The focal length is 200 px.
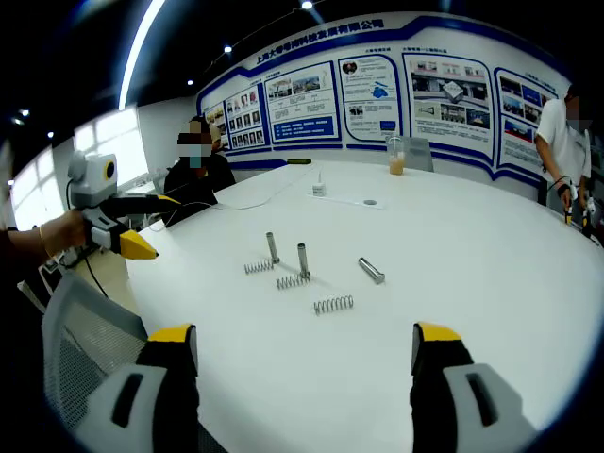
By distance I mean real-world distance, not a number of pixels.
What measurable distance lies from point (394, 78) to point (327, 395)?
239.5 cm

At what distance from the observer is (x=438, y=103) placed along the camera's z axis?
4.355 ft

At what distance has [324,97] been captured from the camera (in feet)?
6.68

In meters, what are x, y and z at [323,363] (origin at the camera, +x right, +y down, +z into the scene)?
(0.019, 0.143, 0.183)

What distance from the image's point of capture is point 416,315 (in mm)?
217

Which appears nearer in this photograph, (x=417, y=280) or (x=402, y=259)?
(x=417, y=280)

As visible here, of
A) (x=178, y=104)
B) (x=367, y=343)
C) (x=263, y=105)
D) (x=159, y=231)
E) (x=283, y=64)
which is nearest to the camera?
(x=367, y=343)

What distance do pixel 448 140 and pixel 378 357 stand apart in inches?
86.09

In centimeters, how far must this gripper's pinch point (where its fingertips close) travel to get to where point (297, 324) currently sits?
12.4

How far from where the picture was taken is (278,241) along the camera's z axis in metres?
0.42

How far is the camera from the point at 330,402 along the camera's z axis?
0.463 ft

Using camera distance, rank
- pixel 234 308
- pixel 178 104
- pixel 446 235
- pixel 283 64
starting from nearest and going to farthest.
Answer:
pixel 234 308, pixel 446 235, pixel 283 64, pixel 178 104

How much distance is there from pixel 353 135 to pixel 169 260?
2298 millimetres

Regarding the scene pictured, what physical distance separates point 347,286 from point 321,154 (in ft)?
8.23

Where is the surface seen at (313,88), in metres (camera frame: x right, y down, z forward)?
(0.105, -1.847, 2.028)

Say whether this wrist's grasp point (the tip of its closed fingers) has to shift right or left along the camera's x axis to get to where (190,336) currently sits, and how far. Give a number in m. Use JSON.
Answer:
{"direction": "left", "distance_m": 0.068}

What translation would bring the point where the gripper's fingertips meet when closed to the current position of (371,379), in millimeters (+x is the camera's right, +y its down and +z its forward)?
(64, 90, 31)

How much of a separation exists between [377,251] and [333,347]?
0.21 meters

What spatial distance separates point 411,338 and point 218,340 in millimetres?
244

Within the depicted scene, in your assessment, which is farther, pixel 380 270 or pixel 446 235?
pixel 446 235

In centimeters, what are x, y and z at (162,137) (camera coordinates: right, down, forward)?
(-323.6, -218.4, 323.8)

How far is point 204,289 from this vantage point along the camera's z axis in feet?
1.00

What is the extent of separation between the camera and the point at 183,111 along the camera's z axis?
341.1 cm

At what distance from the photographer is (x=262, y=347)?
0.678 feet

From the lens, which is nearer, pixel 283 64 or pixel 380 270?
pixel 380 270

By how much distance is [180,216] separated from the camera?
0.61 meters

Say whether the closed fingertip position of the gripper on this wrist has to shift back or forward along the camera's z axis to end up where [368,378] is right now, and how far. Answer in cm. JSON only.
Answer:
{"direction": "forward", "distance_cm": 3.2}
